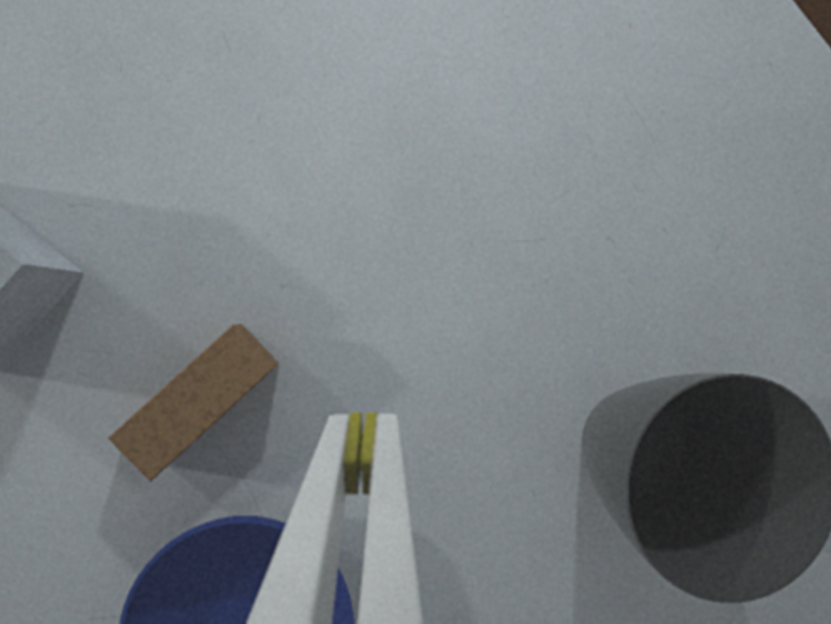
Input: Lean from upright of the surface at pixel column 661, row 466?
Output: 90 deg
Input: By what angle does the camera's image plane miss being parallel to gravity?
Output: 83 deg
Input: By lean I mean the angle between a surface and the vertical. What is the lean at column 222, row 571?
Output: 90 deg
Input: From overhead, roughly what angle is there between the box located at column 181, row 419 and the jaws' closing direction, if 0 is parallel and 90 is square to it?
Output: 42 deg
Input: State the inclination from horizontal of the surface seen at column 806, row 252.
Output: 0 deg
